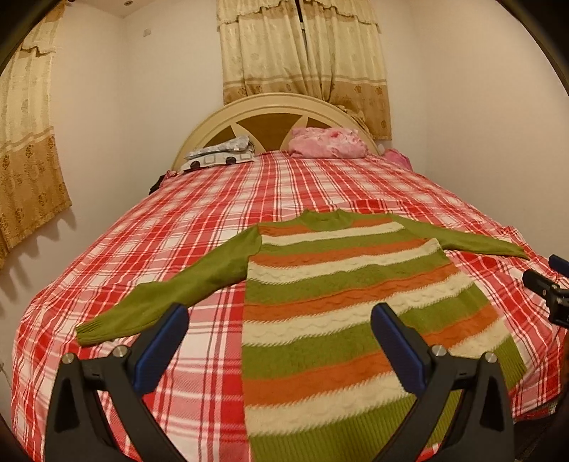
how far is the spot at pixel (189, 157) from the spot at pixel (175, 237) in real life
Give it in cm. 122.8 cm.
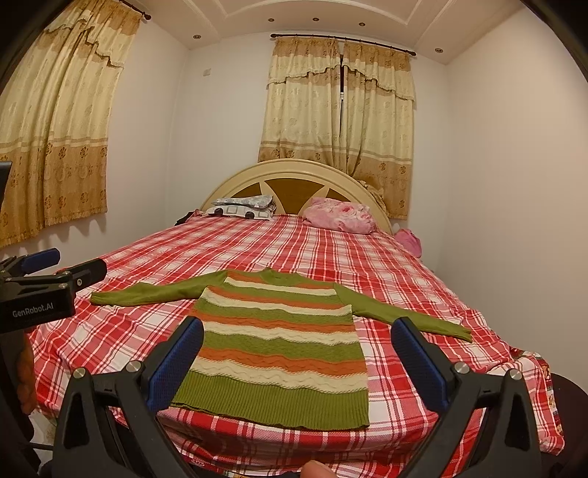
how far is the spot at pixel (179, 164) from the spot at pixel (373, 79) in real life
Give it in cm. 231.3 cm.
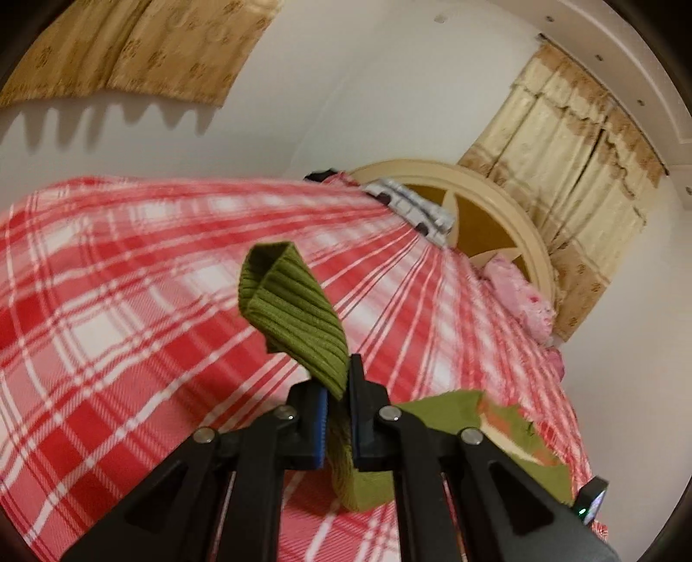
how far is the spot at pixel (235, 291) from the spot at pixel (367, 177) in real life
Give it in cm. 171.5 cm.
